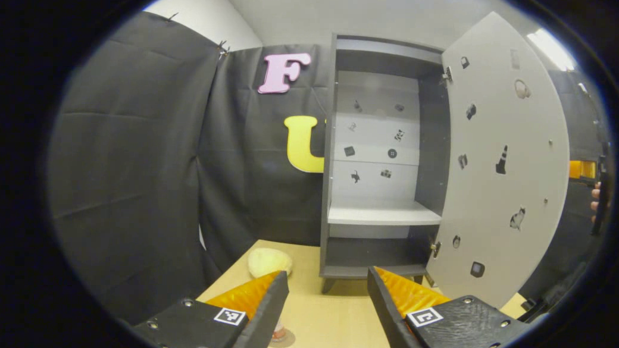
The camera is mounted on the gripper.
Of the dark cabinet @ (384, 216) and pixel (460, 107), the one farther from the camera is the dark cabinet @ (384, 216).
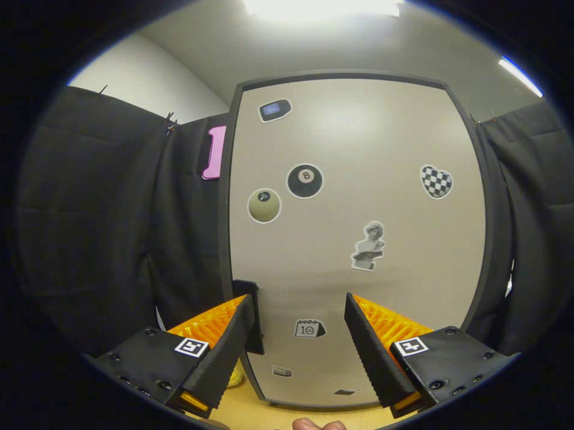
Of pixel (318, 309) and pixel (186, 252), the one farther from the camera is pixel (186, 252).
